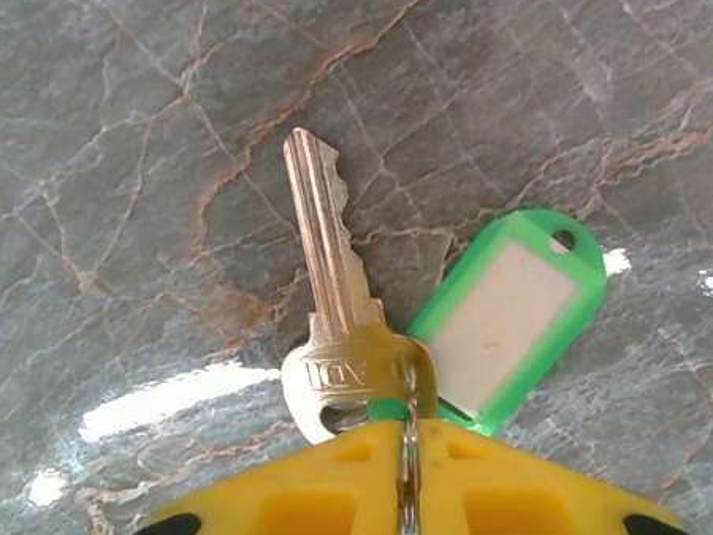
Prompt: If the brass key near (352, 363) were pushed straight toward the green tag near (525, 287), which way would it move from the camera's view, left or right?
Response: right

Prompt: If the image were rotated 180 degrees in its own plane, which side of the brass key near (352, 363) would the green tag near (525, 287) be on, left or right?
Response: left

